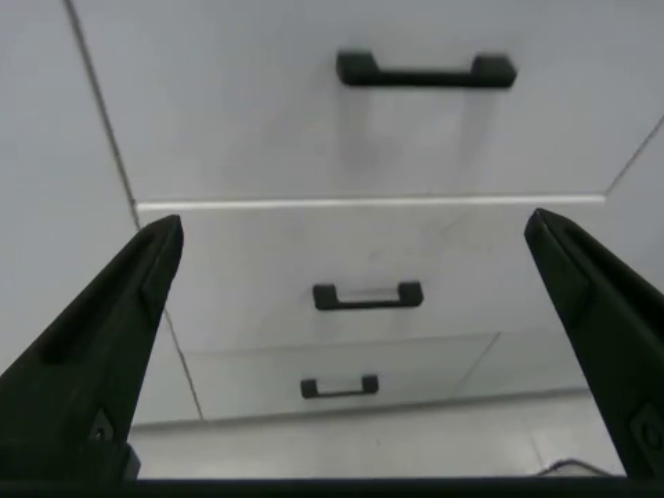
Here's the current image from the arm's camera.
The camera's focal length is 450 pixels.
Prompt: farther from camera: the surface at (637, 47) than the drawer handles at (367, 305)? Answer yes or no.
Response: no

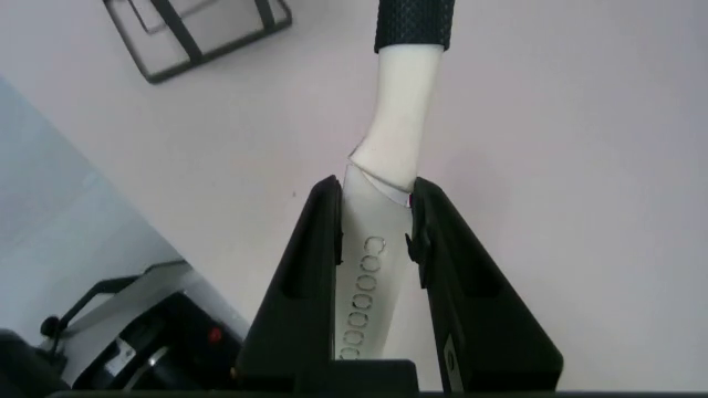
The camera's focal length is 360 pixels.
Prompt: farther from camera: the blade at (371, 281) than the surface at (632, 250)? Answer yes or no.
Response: no

